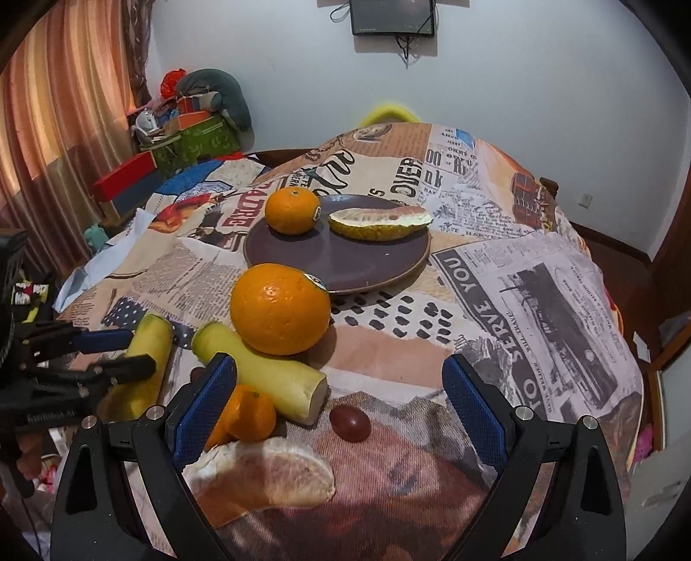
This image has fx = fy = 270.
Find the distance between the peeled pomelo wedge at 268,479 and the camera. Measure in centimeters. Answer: 11.3 cm.
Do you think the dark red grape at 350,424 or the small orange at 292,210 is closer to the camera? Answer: The dark red grape.
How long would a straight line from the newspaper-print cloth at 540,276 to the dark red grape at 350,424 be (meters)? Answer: 0.250 m.
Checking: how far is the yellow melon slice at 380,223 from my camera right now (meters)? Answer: 0.265 m.
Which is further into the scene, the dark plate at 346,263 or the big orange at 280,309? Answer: The dark plate.
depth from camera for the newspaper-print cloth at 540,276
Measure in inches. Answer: 9.1 in.
